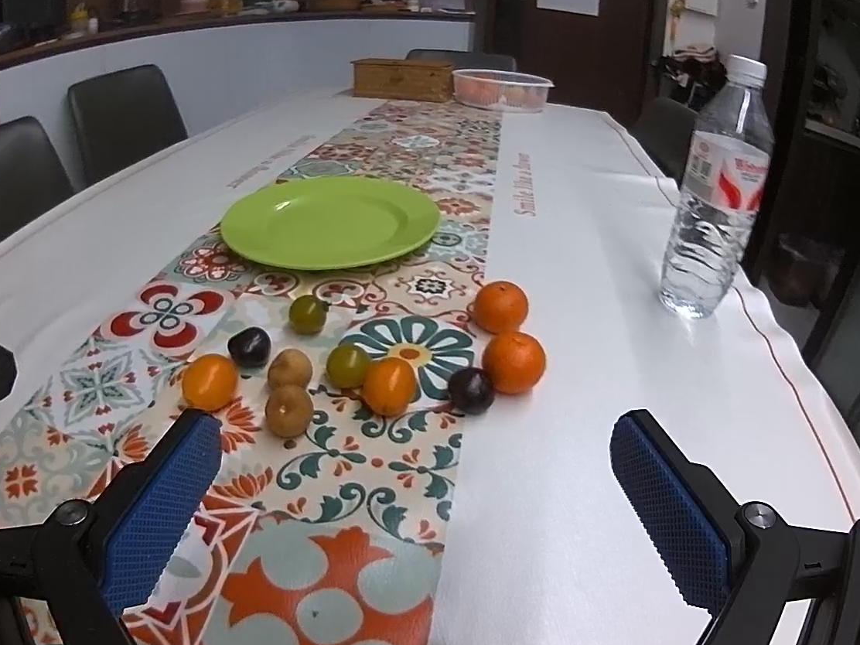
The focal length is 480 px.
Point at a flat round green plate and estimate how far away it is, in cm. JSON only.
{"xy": [331, 223], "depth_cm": 47.7}
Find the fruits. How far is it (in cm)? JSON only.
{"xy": [387, 388], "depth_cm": 25.7}
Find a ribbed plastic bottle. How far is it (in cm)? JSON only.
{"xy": [714, 200], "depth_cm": 31.0}
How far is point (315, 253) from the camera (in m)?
0.423
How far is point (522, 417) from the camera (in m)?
0.269
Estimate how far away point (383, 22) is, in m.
1.935
